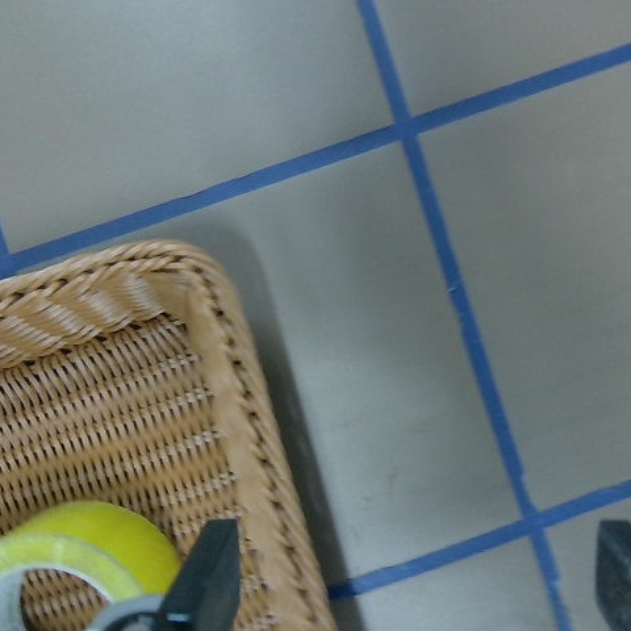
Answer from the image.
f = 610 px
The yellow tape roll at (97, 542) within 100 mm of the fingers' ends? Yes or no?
no

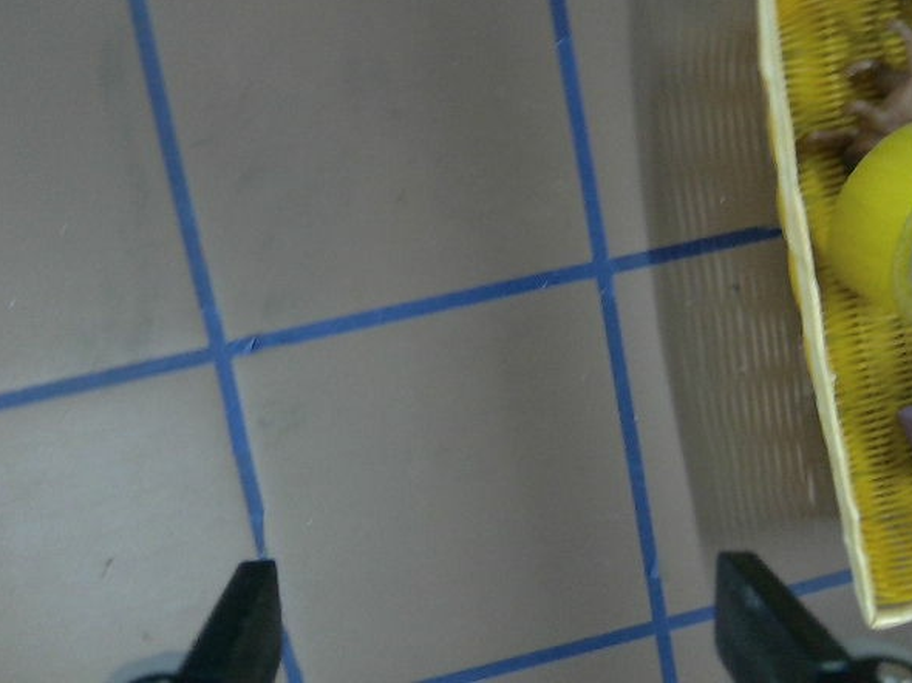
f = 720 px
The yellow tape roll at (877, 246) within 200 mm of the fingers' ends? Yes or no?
no

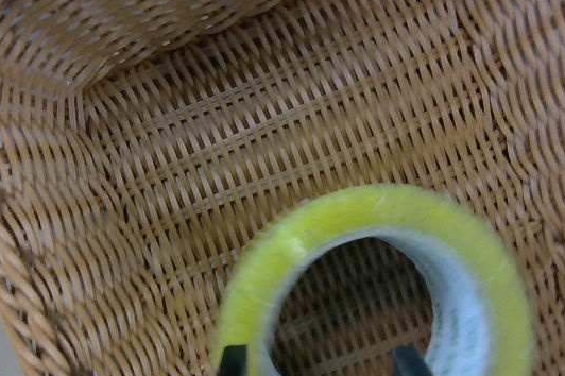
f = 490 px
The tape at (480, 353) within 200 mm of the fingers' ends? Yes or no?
yes

